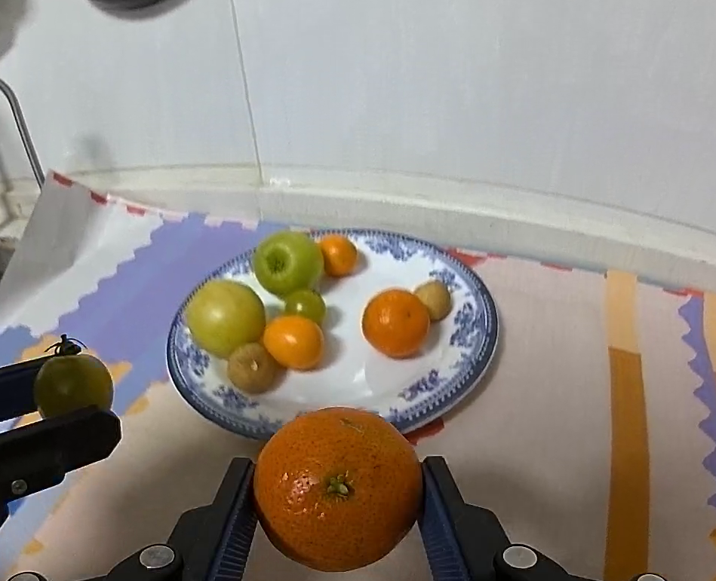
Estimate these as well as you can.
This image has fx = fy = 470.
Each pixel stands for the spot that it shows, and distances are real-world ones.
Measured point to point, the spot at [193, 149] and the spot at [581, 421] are 413 millimeters apart.
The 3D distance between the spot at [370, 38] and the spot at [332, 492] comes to 323 millimeters.
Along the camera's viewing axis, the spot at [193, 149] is 433 millimeters out.
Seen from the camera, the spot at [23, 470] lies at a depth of 91 millimeters.
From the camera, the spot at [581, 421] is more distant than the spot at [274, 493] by 140 millimeters.
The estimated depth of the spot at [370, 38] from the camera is 314 millimeters.
